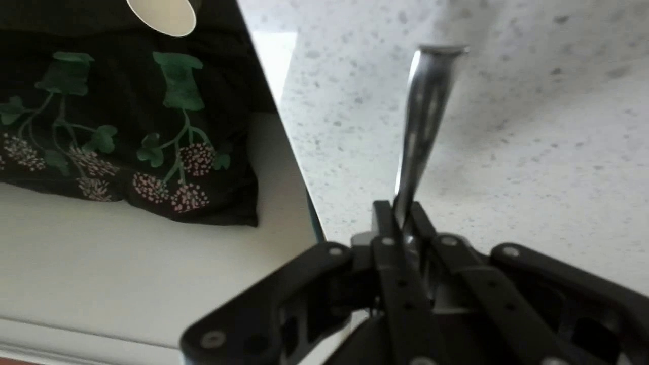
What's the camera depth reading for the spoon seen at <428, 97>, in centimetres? 11.5
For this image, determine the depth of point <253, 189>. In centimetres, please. 74.3
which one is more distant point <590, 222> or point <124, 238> point <124, 238>
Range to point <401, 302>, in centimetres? 9.0
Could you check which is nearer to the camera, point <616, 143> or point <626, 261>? point <616, 143>
